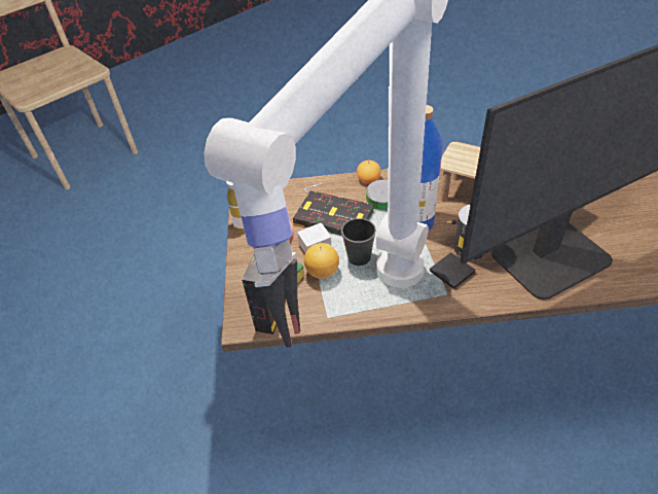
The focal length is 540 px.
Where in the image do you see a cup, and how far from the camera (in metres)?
[358,234], 1.223 metres

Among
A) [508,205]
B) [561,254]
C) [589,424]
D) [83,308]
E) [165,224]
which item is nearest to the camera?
[508,205]

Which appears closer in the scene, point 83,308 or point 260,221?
point 260,221

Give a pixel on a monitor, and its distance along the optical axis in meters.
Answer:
[560, 170], 0.977 meters

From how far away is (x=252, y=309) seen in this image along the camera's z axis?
3.451ft

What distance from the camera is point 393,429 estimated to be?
1.690m

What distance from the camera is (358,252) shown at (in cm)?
117.6

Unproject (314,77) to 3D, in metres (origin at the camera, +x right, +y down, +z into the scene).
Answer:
(-0.019, -0.212, 0.674)

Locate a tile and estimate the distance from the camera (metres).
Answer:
(451, 271), 1.179 metres

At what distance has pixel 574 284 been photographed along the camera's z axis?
3.736ft

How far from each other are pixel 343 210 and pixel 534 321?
100.9 centimetres

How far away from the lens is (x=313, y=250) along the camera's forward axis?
3.810 feet

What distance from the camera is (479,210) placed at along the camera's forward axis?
0.930 meters

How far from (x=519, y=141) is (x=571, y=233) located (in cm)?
47.6

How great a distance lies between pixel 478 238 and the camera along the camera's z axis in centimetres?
98.7

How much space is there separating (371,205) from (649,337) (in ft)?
4.013

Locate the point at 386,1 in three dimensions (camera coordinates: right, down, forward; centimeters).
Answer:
(7.5, -32.1, 70.3)

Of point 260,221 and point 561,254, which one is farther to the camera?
point 561,254

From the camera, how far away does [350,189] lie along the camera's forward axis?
140.3cm

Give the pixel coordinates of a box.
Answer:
(314, 237)

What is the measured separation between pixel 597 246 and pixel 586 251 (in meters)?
0.033
